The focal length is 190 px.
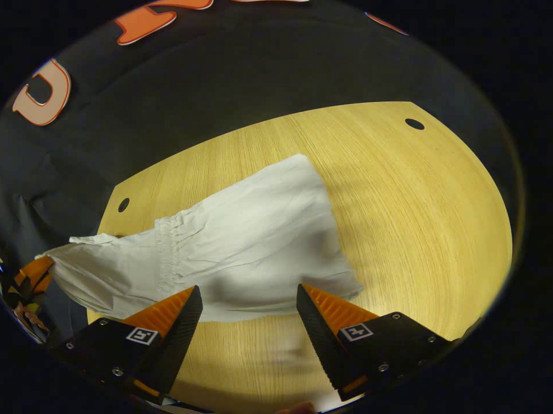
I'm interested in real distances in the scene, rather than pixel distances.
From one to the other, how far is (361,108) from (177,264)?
603 millimetres

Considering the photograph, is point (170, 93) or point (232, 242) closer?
point (232, 242)

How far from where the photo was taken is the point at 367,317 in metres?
0.09

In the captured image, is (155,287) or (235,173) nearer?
(155,287)

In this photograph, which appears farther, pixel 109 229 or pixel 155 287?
pixel 109 229

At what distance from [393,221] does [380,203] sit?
0.127ft

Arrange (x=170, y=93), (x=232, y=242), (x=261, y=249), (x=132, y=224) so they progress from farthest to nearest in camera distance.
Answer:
(x=132, y=224), (x=170, y=93), (x=232, y=242), (x=261, y=249)

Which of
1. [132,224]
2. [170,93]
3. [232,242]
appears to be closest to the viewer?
[232,242]

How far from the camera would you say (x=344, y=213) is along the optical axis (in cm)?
26.9

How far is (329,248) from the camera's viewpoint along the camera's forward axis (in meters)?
0.19

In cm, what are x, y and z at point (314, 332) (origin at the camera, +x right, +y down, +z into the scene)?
(3.0, 9.3, 9.4)

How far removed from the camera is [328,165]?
32.9cm

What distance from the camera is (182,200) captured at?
373 millimetres

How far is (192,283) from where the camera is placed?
204mm

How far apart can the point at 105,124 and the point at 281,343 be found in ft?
2.19

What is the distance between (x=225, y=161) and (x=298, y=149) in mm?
171

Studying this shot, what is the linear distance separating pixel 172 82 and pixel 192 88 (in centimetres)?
5.2

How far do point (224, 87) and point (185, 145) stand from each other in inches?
9.44

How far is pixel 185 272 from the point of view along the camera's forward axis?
0.756ft

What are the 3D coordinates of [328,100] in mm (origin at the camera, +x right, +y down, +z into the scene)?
(160, -334, 426)

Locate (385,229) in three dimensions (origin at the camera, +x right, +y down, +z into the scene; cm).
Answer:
(16.4, 3.6, 23.8)

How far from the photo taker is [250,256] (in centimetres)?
20.2

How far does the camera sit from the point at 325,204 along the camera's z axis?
220mm
